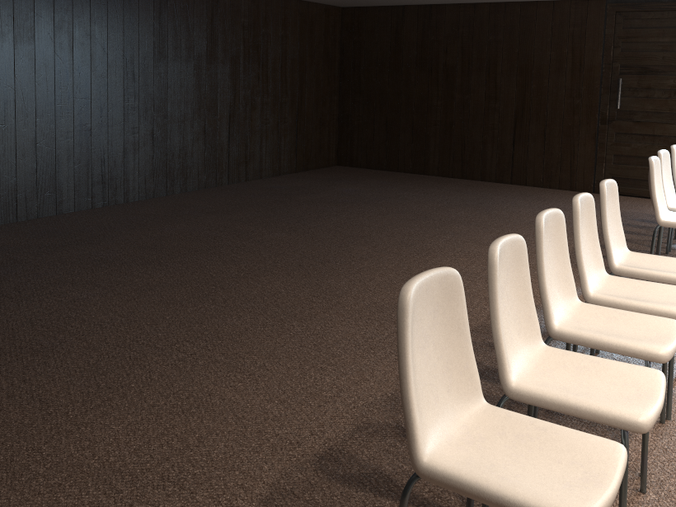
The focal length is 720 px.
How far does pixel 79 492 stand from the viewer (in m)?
2.58

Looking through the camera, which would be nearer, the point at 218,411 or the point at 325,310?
the point at 218,411

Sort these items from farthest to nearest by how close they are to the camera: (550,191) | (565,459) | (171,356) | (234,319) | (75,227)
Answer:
(550,191)
(75,227)
(234,319)
(171,356)
(565,459)

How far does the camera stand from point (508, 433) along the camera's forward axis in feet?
6.98

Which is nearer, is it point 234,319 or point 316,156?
point 234,319

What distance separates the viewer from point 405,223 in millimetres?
7124

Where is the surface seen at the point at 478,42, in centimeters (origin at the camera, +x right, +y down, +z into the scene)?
(194, -289, 971)

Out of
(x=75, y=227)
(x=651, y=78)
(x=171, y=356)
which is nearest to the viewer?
(x=171, y=356)

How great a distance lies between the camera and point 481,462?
77.7 inches

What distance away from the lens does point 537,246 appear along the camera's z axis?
293cm

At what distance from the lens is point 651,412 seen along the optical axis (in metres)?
2.27

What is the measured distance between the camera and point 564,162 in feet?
31.1

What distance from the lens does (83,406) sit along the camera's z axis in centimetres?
319

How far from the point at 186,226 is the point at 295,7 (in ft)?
14.6

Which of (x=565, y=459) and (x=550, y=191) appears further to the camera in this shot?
(x=550, y=191)

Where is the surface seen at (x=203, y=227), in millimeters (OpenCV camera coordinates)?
(-1240, -236, 6643)

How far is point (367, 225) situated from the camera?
275 inches

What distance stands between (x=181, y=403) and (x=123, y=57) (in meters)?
5.12

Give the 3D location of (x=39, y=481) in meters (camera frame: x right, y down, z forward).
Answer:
(-1.05, 0.79, 2.63)

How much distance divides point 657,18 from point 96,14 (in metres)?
6.54

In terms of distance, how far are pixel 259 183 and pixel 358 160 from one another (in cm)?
229

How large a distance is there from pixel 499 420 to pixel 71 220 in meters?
5.52

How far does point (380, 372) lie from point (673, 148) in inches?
158
